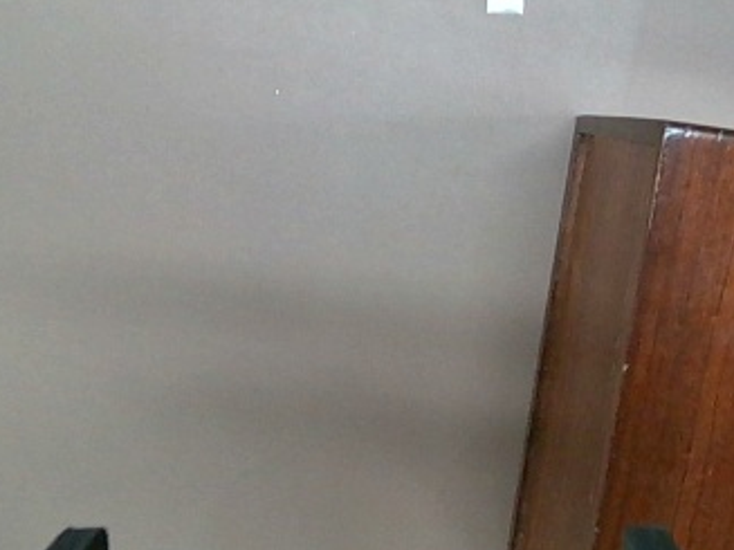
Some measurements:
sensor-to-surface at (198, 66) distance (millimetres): 582
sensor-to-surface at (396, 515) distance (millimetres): 637
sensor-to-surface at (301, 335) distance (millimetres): 615
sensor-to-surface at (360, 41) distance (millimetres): 575
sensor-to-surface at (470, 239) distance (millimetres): 597
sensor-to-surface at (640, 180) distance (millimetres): 400
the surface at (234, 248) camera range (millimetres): 605
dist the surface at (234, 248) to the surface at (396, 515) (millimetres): 224
